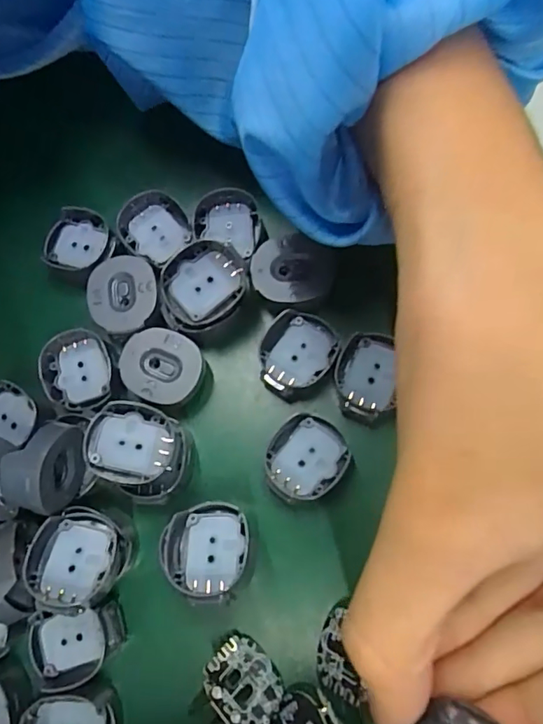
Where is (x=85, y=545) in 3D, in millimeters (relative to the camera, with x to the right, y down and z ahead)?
(-57, 57, 153)

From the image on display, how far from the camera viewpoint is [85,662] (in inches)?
6.09

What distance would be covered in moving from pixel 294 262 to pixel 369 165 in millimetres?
49

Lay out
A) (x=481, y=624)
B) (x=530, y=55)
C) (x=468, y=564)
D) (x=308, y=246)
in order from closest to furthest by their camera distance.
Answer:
(x=468, y=564), (x=481, y=624), (x=530, y=55), (x=308, y=246)

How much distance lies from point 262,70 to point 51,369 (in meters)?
0.121

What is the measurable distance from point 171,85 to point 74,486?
0.436 feet

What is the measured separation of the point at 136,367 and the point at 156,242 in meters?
0.050

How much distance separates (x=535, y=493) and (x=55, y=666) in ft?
0.499

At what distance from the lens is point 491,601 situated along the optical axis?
4.37 inches

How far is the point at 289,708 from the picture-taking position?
0.483ft

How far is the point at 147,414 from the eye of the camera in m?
0.161

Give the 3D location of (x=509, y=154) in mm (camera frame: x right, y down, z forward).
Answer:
(43, -37, 93)

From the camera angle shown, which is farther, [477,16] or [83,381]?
[83,381]

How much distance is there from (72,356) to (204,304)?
53 millimetres

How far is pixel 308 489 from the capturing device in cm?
16.1

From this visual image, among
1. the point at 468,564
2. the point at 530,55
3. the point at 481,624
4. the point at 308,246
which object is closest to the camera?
the point at 468,564

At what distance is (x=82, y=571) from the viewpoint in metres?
0.150

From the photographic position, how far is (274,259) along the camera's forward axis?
17.5 centimetres

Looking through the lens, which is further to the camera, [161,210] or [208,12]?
[161,210]

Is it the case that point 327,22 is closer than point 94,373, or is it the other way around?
point 327,22

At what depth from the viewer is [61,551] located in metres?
0.151

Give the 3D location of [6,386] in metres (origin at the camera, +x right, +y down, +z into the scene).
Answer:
(-0.094, 0.009, 0.179)

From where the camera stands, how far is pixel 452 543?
87 millimetres
